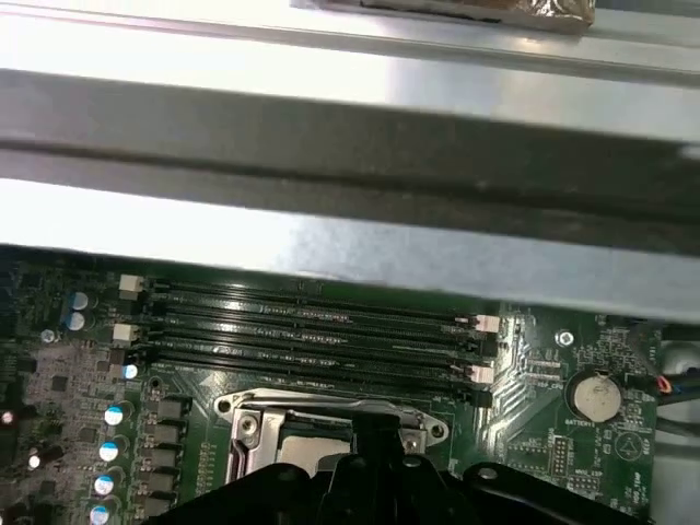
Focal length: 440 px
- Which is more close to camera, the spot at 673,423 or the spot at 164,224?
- The spot at 164,224
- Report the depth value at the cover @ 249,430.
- About 7.2in
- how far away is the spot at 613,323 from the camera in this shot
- About 7.5in
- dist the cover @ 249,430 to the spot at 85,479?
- About 3.0in
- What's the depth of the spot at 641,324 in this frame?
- About 7.5in
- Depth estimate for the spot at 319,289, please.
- About 7.6in
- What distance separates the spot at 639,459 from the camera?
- About 7.4in
